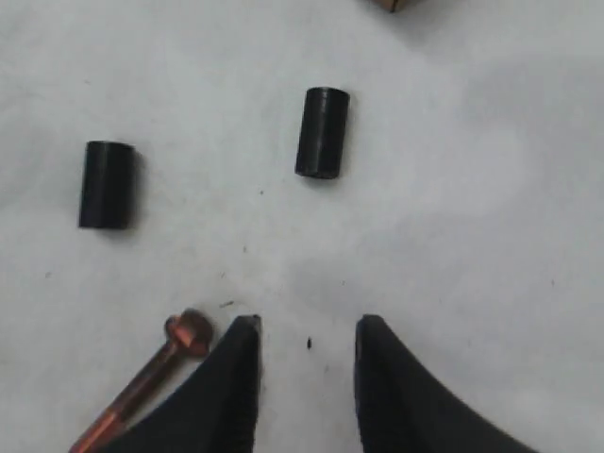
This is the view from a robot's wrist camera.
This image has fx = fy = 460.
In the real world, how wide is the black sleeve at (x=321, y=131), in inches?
0.7 inches.
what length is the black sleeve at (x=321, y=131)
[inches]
1.4 inches.
